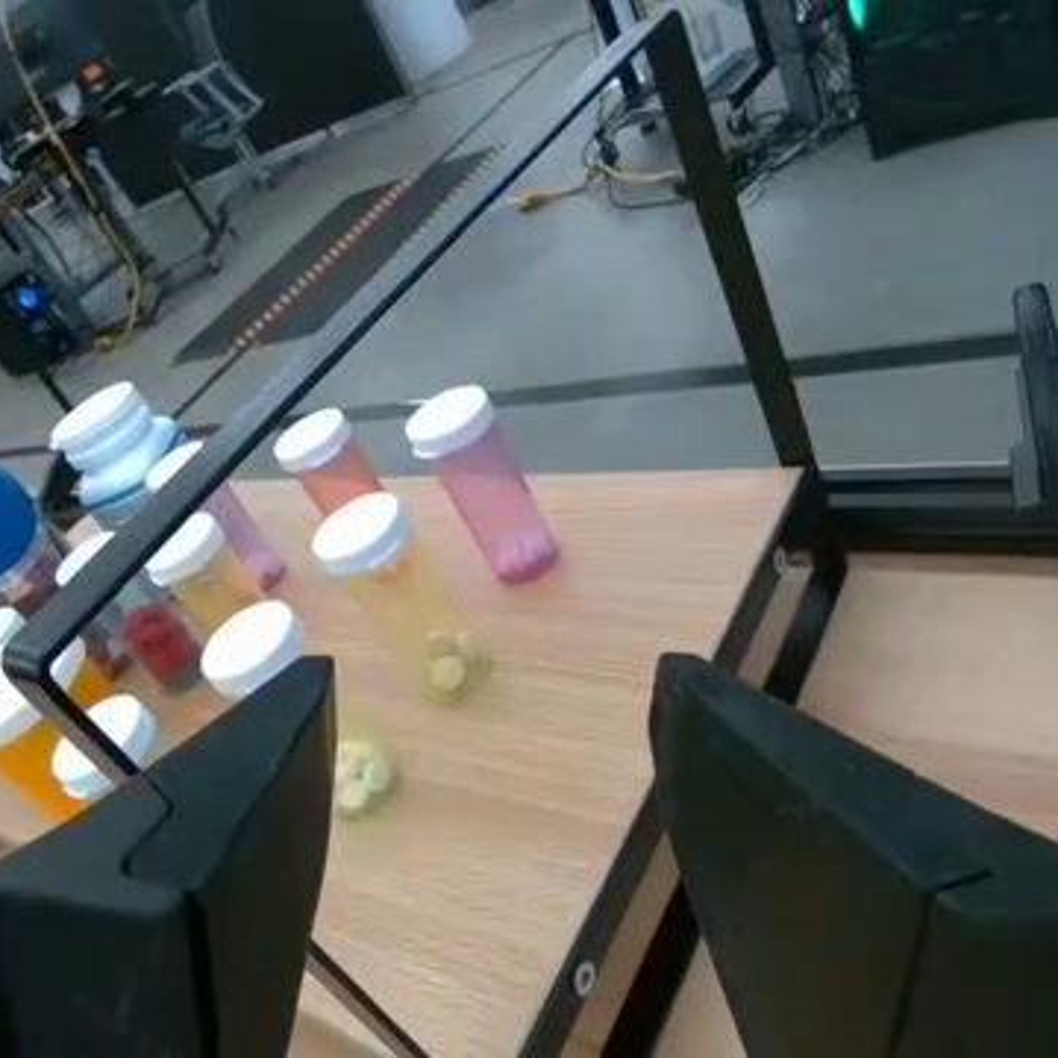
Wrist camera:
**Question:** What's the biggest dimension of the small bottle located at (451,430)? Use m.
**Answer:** Around 0.062 m

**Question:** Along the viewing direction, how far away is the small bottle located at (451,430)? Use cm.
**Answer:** Around 27.7 cm

